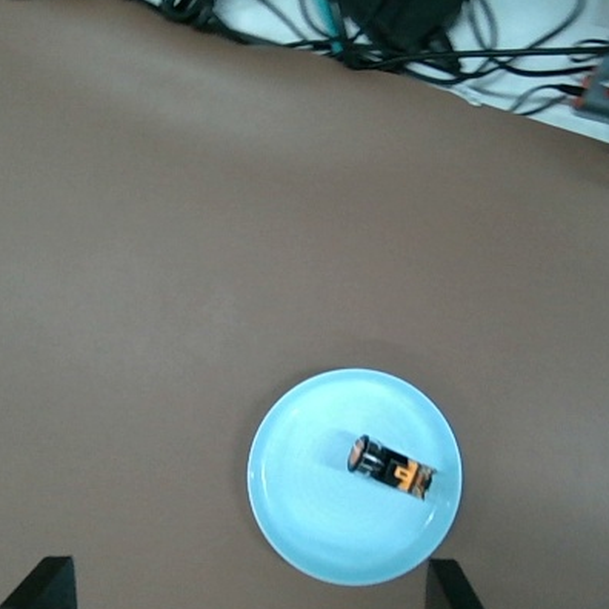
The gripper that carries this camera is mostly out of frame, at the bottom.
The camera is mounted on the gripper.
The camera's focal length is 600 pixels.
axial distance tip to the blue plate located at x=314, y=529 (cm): 35
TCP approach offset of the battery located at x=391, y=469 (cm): 33
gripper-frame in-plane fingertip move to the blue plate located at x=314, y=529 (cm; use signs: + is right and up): [3, -11]
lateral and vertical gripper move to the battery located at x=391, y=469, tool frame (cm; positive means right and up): [10, -5]
